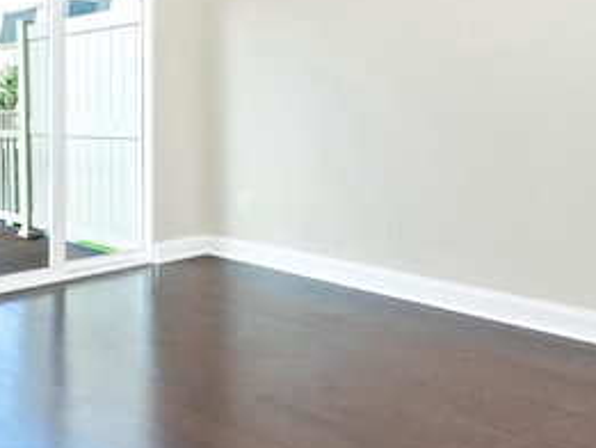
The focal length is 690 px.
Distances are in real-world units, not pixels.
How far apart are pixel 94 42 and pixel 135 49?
31 cm

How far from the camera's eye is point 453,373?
127 inches

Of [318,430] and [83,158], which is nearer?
[318,430]

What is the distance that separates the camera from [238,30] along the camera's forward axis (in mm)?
4835

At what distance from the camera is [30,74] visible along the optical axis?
4389mm

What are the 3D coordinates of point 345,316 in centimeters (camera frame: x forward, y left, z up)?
(391, -22, -46)

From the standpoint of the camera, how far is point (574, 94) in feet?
11.7

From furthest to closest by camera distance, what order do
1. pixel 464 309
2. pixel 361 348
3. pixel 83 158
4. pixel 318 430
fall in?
pixel 83 158
pixel 464 309
pixel 361 348
pixel 318 430

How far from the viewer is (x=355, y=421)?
270 centimetres

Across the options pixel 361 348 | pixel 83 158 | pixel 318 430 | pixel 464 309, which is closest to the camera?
pixel 318 430

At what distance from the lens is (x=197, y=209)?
5186 mm

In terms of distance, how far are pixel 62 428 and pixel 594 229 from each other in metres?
2.58

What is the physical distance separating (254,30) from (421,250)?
184 centimetres

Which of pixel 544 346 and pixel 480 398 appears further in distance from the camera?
pixel 544 346

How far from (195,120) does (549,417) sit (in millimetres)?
3115

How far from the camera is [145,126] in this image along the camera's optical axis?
188 inches

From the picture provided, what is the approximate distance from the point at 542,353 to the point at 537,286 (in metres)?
0.42

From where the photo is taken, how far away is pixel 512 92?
3.75 m

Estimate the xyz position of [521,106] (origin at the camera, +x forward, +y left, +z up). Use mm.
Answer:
(3731, -1098, 618)

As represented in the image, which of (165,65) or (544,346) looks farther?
(165,65)

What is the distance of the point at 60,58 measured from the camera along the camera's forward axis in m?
4.12

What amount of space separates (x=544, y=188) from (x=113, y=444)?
8.02ft

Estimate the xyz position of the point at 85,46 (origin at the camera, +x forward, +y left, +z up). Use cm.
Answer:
(470, 153, 127)
